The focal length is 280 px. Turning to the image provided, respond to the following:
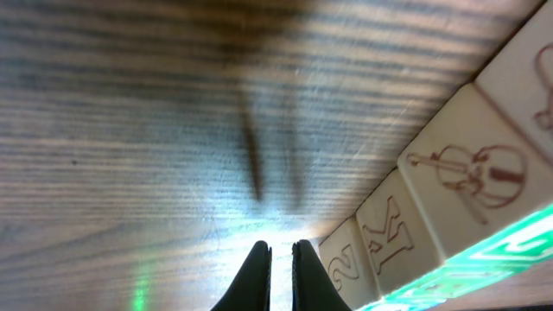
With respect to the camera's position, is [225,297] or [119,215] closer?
[225,297]

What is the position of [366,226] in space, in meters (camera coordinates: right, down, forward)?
(0.030, 0.024, 0.094)

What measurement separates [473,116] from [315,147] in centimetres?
3.6

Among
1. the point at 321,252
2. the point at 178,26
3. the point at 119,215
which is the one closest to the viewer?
the point at 178,26

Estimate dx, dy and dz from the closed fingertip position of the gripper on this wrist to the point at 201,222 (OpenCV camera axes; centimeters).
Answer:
(-2.6, -1.0, 0.4)

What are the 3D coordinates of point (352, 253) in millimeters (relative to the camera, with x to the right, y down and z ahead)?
(27, 34, 99)

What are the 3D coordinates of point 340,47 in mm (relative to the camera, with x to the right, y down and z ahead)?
(12, -21, 53)

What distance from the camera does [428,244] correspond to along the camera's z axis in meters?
0.067

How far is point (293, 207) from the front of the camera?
9.7 centimetres

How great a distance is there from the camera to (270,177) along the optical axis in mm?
82

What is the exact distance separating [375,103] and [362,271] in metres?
0.058

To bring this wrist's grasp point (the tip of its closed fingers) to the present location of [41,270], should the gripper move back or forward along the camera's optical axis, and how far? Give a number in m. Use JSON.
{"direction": "forward", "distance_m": 0.023}

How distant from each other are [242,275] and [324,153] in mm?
38

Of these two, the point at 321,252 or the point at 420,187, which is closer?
the point at 420,187

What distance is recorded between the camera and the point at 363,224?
9.6 centimetres

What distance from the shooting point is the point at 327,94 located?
6.1 centimetres

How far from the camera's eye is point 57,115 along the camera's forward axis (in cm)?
5.9

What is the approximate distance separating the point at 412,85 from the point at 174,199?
7.2cm

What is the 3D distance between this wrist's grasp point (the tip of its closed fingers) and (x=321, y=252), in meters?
0.034

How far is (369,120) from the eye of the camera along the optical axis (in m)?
0.069

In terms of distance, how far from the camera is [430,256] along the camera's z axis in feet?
0.217

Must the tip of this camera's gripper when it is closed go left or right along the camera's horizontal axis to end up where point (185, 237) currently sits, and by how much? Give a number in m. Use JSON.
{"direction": "left", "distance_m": 0.034}

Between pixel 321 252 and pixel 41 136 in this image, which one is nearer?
pixel 41 136

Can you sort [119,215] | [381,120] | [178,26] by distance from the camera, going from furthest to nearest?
[119,215]
[381,120]
[178,26]

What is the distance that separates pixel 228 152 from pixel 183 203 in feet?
0.092

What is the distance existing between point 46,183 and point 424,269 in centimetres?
10.1

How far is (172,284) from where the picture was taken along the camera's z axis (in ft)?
0.477
